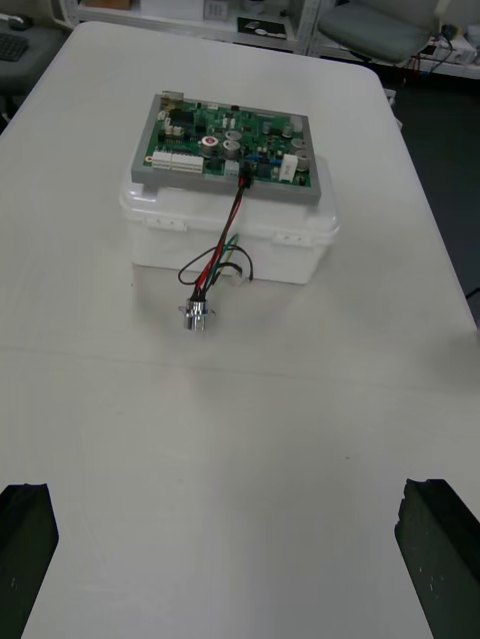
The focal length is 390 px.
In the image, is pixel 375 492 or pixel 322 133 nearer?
pixel 375 492

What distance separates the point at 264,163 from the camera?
413mm

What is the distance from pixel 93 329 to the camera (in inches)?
17.85

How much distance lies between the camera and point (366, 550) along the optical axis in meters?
0.36

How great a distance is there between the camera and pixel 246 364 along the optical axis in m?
0.46

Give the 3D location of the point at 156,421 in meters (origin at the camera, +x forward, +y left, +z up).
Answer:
(0.403, 0.082, -0.107)

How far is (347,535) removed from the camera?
1.197 ft

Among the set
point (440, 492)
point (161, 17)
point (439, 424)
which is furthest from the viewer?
point (161, 17)

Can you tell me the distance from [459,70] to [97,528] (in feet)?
10.85

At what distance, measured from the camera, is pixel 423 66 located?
2.57m

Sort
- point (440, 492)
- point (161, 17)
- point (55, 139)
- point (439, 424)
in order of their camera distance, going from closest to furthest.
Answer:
point (440, 492)
point (439, 424)
point (55, 139)
point (161, 17)

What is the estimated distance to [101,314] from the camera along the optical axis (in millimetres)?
468

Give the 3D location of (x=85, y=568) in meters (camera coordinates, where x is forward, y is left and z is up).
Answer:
(0.322, 0.125, -0.209)

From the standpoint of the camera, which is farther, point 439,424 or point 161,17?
point 161,17

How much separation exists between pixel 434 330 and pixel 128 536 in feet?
1.45

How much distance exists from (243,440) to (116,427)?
0.13 metres

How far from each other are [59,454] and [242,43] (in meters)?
2.80

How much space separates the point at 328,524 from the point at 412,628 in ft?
0.33

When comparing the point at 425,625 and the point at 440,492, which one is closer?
the point at 440,492

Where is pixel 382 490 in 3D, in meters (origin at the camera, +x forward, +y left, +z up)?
(0.394, -0.147, -0.175)

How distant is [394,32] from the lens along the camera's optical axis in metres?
1.88

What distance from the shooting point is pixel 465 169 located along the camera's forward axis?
2157mm
